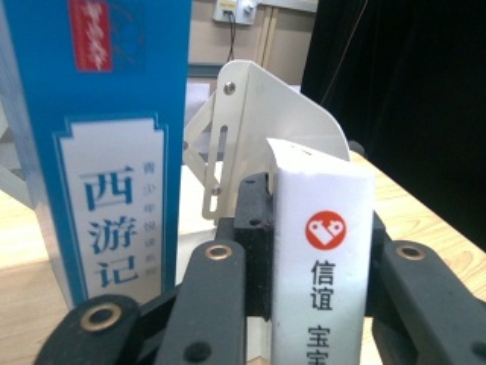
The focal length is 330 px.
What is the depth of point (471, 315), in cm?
5.3
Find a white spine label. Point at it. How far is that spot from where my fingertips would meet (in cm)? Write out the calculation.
Where the fingertips would meet: at (290, 201), depth ≈ 11.2 cm
White spine label: at (100, 137), depth ≈ 6.4 cm
Ahead = object depth - fingertip depth = 6.4 - 11.2 = -4.8 cm
Right of the fingertips ≈ -4.1 cm
Down from the fingertips ≈ -1.5 cm
Total distance = √(ahead² + right² + down²) = √((-4.8)² + (-4.1)² + (-1.5)²) = 6.5 cm
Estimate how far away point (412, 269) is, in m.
0.066
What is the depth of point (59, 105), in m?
0.057
